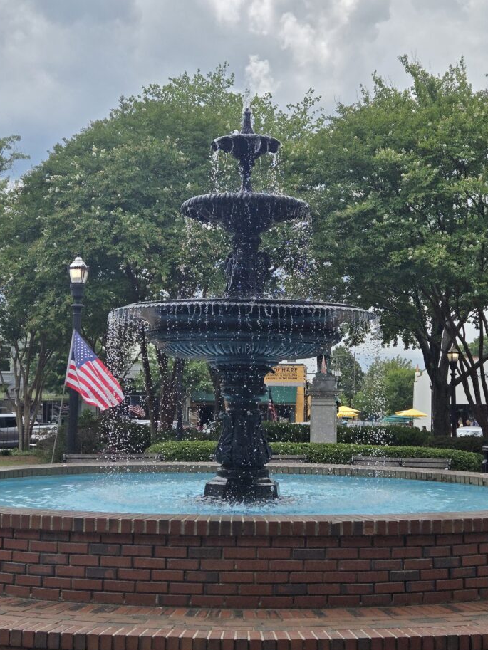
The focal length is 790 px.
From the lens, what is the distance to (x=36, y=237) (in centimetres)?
2774

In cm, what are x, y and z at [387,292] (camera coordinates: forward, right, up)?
(2568, 467, 107)

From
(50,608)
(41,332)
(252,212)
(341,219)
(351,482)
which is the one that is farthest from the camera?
(41,332)

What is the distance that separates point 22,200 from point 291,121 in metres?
10.3

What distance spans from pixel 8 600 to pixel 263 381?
4648 mm

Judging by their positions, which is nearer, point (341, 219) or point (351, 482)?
point (351, 482)

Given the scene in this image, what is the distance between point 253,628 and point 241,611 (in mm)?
408

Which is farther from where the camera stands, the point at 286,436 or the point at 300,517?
the point at 286,436

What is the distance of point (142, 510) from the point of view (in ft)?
26.6

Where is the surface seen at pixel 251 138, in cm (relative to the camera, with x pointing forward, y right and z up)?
(1011, 10, 239)

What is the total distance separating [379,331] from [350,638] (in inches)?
938

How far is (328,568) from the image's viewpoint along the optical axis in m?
5.46

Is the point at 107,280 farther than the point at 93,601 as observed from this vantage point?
Yes

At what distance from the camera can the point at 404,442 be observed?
938 inches

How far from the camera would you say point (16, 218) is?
27794 millimetres

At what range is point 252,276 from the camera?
989 centimetres

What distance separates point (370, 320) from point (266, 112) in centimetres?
2154

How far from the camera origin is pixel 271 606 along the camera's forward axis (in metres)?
5.41

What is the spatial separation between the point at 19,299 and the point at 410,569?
22662 millimetres

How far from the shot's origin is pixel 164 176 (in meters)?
25.3

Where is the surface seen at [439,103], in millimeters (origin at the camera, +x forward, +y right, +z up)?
(24666, 6126, 6928)

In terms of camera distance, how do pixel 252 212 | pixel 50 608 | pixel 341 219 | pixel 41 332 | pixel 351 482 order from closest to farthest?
pixel 50 608, pixel 252 212, pixel 351 482, pixel 341 219, pixel 41 332

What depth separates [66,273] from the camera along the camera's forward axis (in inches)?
976
